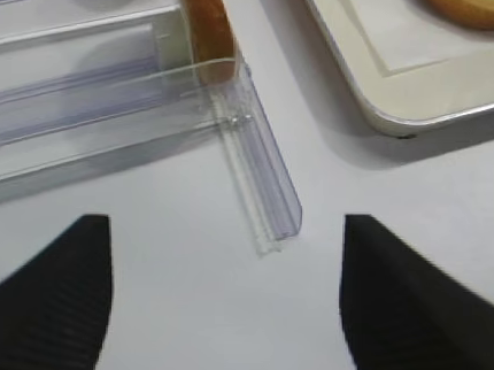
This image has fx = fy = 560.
What left-right shift would put the TCP in line with the tray near (x=411, y=101)? (Unit: inches) Answer: right by 4.4 in
Distance of the tray near (x=411, y=101) from the lens? (Unit: inches) Answer: 13.1 in
